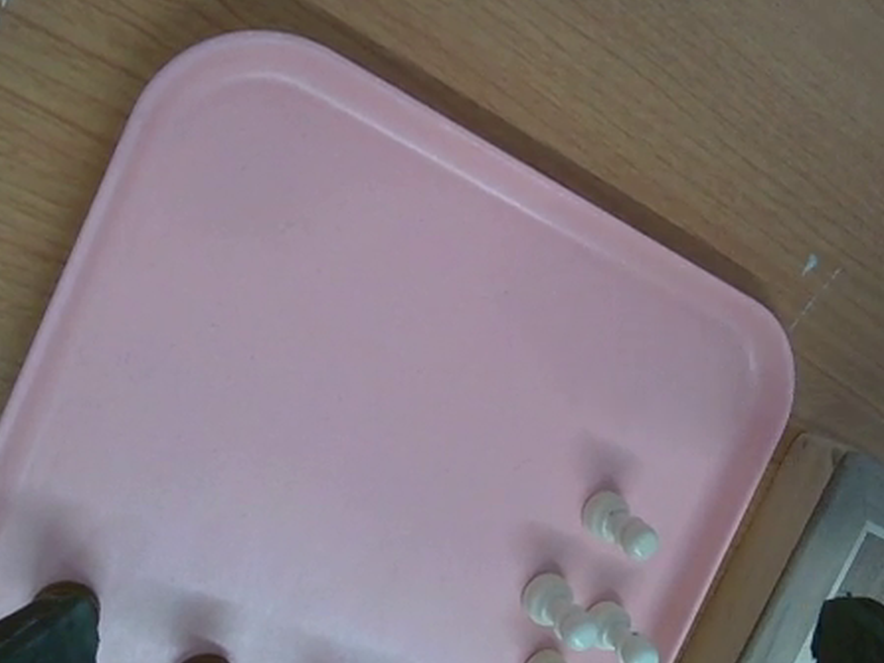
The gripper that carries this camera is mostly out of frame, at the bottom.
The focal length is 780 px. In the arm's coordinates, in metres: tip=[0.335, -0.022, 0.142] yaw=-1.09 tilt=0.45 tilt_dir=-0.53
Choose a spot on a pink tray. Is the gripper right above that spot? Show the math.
Pink tray: pixel (345, 363)
Going straight down, the gripper lands at: (279, 408)
Error right in the picture ≈ 0.019 m
Error up in the picture ≈ 0.012 m
Picture right, in the arm's axes = (cos(yaw), sin(yaw)) = (cos(-1.09), sin(-1.09)) = (0.462, -0.887)
Picture up, in the arm's axes = (-sin(yaw), cos(yaw)) = (0.887, 0.462)
Move = error right · picture right + error up · picture up = 0.019 · (0.462, -0.887) + 0.012 · (0.887, 0.462) = (0.019, -0.011) m
Goal = tip + move = (0.335, -0.022) + (0.019, -0.011) = (0.354, -0.033) m
Length of the move = √(0.019² + (-0.011)²) = 0.022 m
Lined up (within 0.02 m)? 0.022 ≥ 0.02, so no
